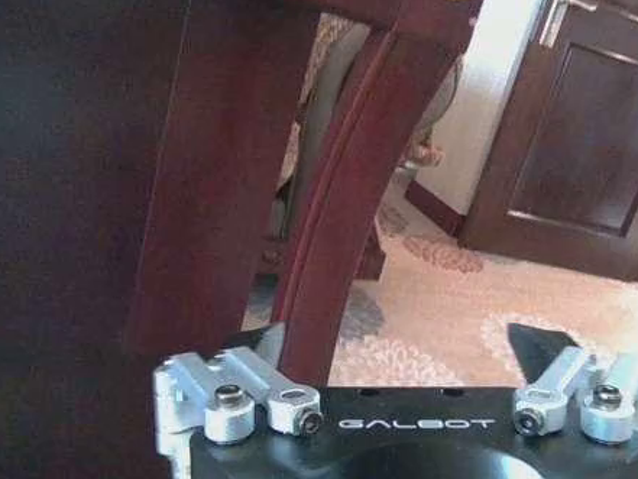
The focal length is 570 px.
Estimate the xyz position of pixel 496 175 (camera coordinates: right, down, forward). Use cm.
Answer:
(58.9, -21.1, 182.5)

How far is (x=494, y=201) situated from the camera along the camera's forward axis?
6.100 feet

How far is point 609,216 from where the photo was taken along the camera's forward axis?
75.96 inches

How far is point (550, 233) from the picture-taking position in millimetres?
1915

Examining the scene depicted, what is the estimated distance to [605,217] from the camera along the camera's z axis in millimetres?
1930

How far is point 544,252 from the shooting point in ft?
6.376

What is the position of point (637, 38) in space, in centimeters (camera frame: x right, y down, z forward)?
(98.9, -62.6, 164.2)

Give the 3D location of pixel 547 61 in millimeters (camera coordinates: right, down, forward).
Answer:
(706, -550, 1666)

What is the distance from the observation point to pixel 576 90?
1706 mm

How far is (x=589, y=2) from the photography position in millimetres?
1597

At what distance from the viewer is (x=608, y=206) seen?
191.4cm

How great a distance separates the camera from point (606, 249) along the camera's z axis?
77.52 inches
